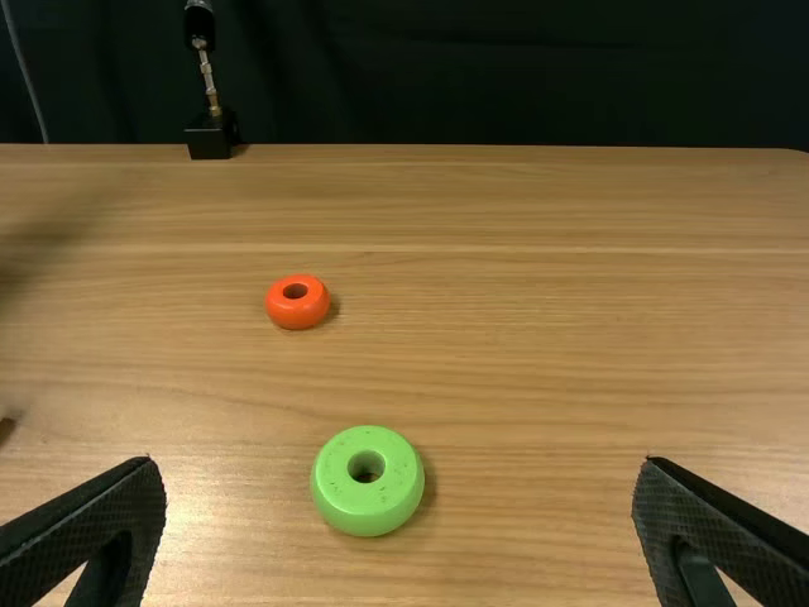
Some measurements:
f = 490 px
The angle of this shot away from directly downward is 51°.
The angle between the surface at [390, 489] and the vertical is 90°.
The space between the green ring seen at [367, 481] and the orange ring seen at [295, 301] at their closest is 3.9 inches.
